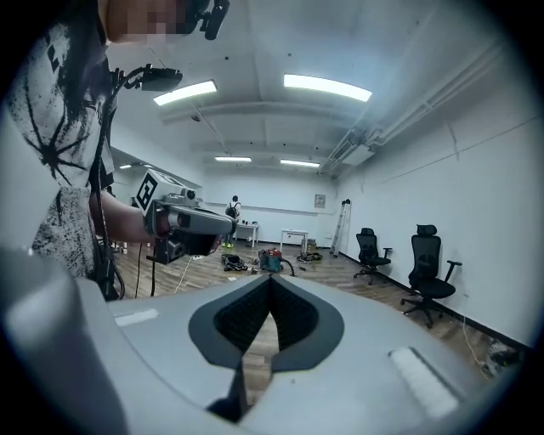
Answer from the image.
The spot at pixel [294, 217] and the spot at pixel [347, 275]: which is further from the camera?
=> The spot at pixel [294, 217]
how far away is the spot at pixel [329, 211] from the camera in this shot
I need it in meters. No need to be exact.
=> 5.0 m
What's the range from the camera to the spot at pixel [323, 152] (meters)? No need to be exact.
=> 3.8 m
